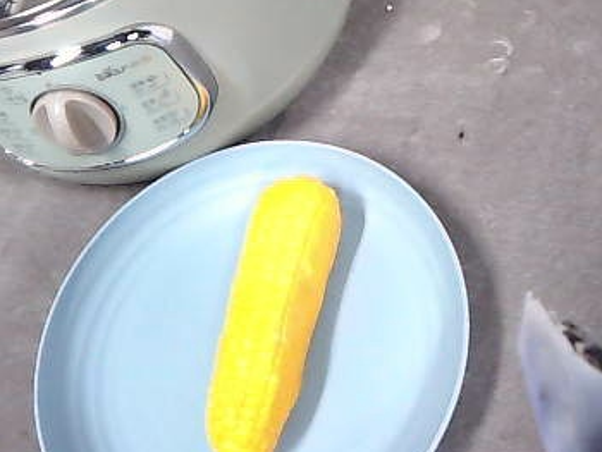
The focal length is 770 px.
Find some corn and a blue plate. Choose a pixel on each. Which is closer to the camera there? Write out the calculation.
Corn: pixel (289, 248), depth ≈ 33.7 cm
Blue plate: pixel (136, 315), depth ≈ 38.3 cm
Depths: 33.7 < 38.3
Closer: corn
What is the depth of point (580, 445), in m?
0.114
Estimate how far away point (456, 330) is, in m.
0.312
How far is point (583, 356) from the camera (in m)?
0.114
